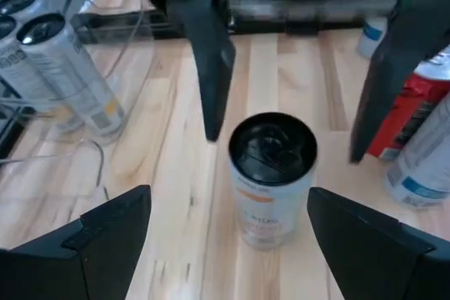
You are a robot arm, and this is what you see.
**In relation to the silver can at column 51, row 45, is the red can at column 438, row 73 right or left in the image?**
Right

**Should the gripper go down or up in the frame to narrow its gap to the red can at column 438, row 73?**
Up

